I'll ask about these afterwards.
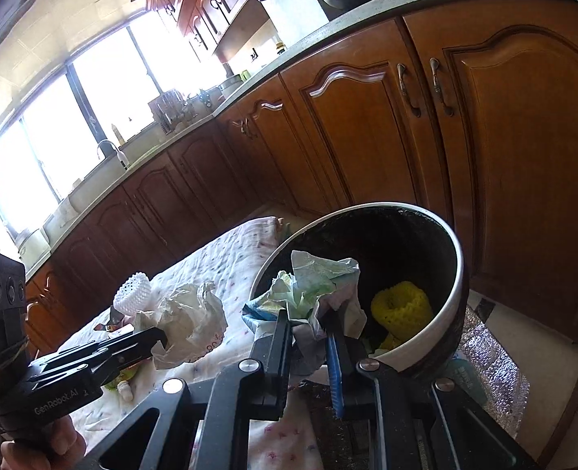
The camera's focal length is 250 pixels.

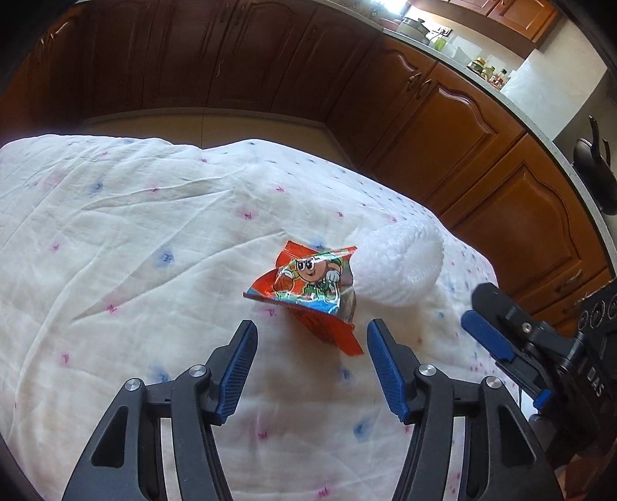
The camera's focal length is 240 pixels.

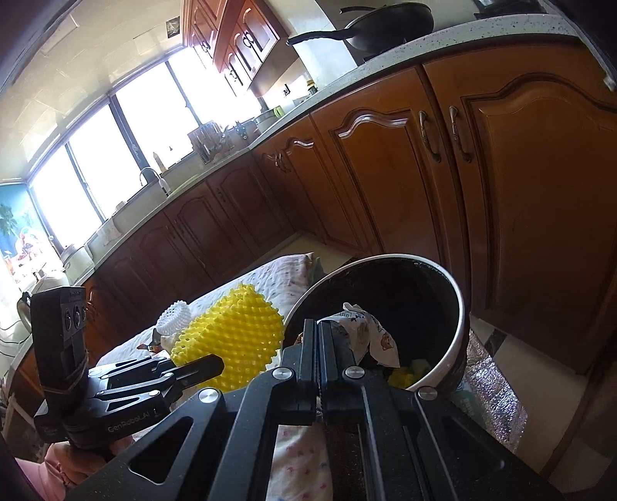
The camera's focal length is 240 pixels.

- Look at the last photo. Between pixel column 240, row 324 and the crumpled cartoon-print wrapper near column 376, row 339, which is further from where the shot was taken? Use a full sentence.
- Of the crumpled cartoon-print wrapper near column 376, row 339 and pixel column 240, row 324, the more remote from the camera is pixel column 240, row 324.
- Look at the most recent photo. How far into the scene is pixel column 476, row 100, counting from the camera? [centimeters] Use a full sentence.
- Pixel column 476, row 100 appears at a camera distance of 25.4 cm.
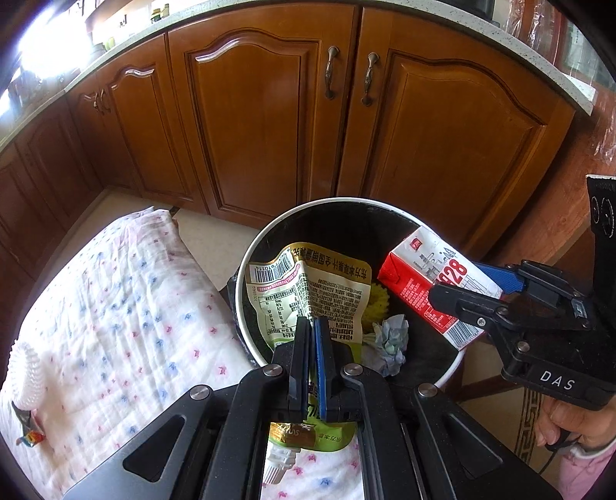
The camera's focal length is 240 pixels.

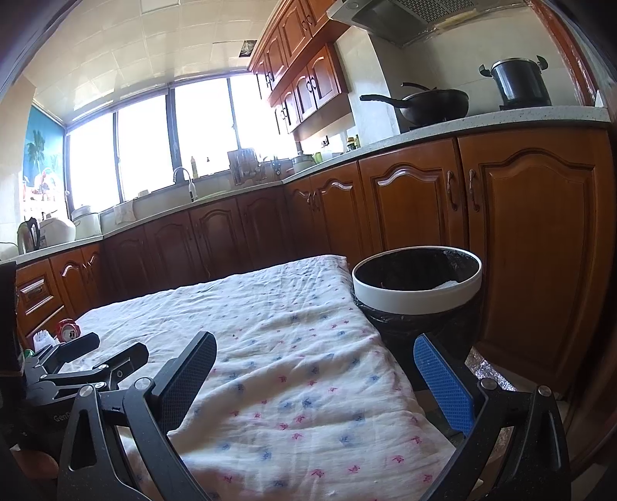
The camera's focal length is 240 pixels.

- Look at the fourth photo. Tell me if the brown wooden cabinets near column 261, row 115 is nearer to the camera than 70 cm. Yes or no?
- Yes
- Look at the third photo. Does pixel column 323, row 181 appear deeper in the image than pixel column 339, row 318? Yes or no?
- Yes
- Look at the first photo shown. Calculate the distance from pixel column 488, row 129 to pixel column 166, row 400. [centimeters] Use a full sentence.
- The Euclidean distance from pixel column 488, row 129 to pixel column 166, row 400 measures 51.0 cm.
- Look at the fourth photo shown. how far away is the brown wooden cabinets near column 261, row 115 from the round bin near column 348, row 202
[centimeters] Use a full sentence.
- The round bin near column 348, row 202 and the brown wooden cabinets near column 261, row 115 are 37.2 cm apart.
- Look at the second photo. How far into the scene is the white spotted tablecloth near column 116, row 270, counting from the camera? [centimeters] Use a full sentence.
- From where the picture was taken, the white spotted tablecloth near column 116, row 270 is about 10.8 cm away.
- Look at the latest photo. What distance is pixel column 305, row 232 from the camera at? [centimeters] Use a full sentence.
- Pixel column 305, row 232 sits 156.6 cm from the camera.
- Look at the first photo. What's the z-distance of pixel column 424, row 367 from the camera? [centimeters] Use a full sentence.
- Looking through the camera, pixel column 424, row 367 is about 14.3 cm away.
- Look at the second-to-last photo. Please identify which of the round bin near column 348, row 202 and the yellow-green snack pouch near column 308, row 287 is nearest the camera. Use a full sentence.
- Of the round bin near column 348, row 202 and the yellow-green snack pouch near column 308, row 287, nearest the camera position is the yellow-green snack pouch.
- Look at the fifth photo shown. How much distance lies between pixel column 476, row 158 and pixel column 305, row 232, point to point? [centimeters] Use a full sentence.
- A straight line from pixel column 476, row 158 to pixel column 305, row 232 would be 120.3 cm long.
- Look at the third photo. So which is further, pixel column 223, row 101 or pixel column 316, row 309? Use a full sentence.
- Between pixel column 316, row 309 and pixel column 223, row 101, the one that lies farther from the camera is pixel column 223, row 101.
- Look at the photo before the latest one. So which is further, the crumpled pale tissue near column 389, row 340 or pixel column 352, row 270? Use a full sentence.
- When the crumpled pale tissue near column 389, row 340 and pixel column 352, row 270 are compared by camera distance, the farther is the crumpled pale tissue near column 389, row 340.
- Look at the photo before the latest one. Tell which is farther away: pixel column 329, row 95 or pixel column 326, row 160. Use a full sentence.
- Between pixel column 329, row 95 and pixel column 326, row 160, the greater distance from the camera belongs to pixel column 326, row 160.
